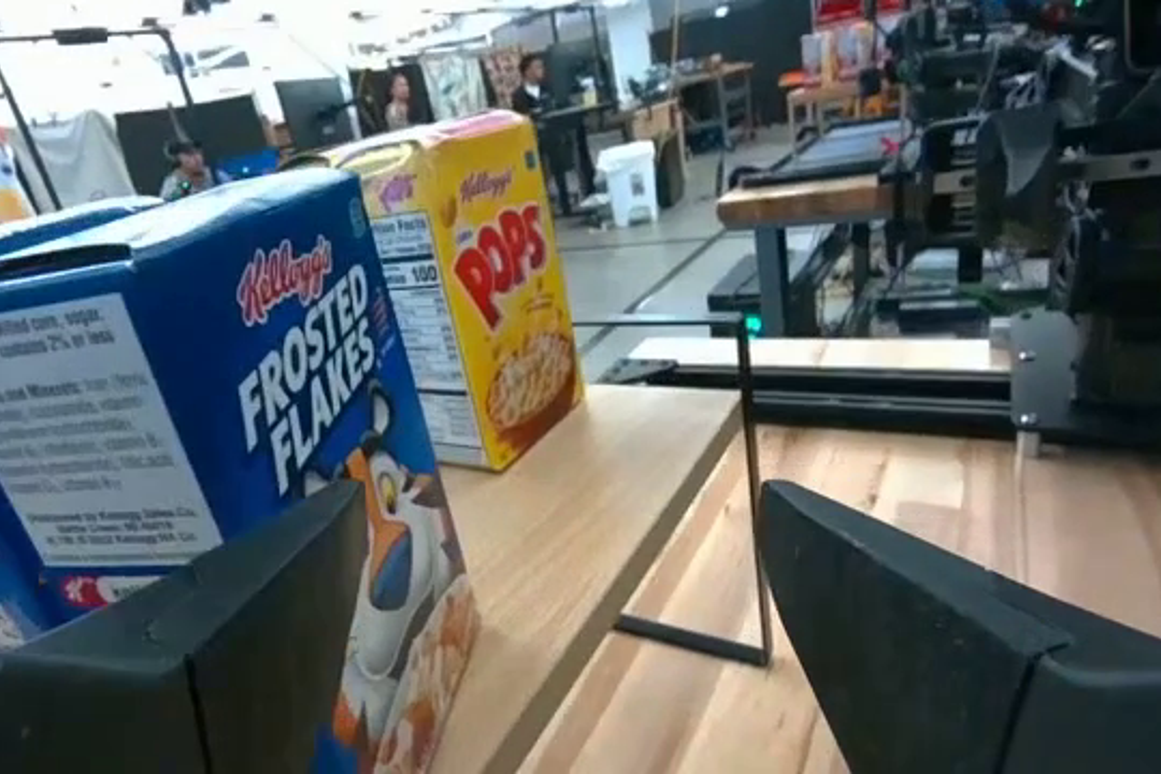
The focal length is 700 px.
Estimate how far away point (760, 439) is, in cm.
54.0
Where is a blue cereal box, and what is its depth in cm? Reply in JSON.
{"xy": [170, 355], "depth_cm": 9.7}
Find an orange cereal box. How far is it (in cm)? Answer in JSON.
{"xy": [452, 181], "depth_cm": 23.5}
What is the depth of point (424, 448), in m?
0.157
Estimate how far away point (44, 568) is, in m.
0.128
